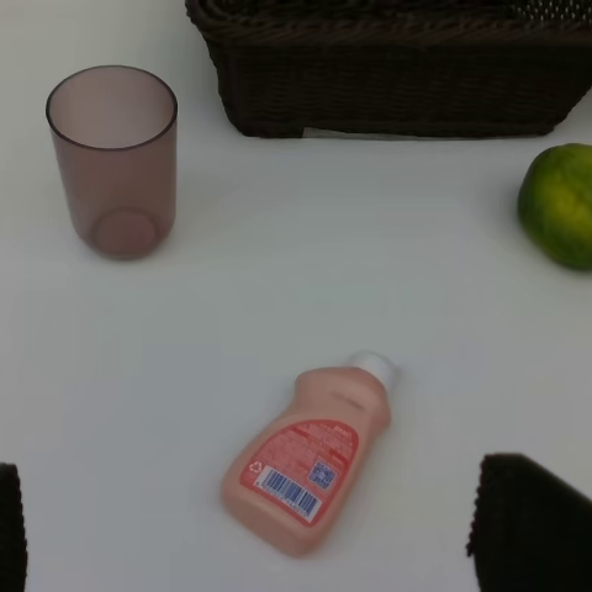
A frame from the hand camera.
Dragging a cursor across the photo from the right edge to the left edge, which would it pass first, the green-yellow fruit at pixel [567, 194] or the translucent mauve cup?
The green-yellow fruit.

In top-left-origin pixel coordinates, would checking whether the y of the green-yellow fruit at pixel [567, 194] exceeds the y of the pink bottle at pixel [287, 486] return true?
No.

If the screen darkens row by row starting at the top, which of the pink bottle at pixel [287, 486] or the translucent mauve cup goes dark first?
The translucent mauve cup.

If the green-yellow fruit at pixel [567, 194] is dragged toward the pink bottle at pixel [287, 486], which side of the green-yellow fruit at pixel [567, 194] trails, right or left?
Right.

A crop window is centered on the translucent mauve cup. To re-center it on the pink bottle at pixel [287, 486], which way should it slide, left or right?
Right.

